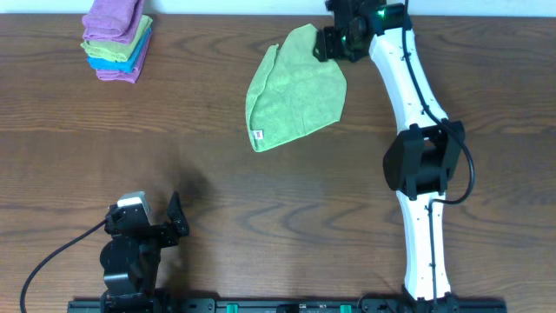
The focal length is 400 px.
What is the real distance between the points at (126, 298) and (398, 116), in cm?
50.8
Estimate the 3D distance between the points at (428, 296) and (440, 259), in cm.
6.8
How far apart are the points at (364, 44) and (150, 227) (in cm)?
49.0
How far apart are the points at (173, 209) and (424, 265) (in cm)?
44.5
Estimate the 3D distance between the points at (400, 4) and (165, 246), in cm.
59.4
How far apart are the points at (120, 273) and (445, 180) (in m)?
0.506
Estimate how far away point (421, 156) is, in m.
0.578
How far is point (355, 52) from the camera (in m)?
0.794
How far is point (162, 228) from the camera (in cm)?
69.4
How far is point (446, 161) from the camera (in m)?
0.596
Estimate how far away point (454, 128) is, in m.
0.570
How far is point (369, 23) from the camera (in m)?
0.646
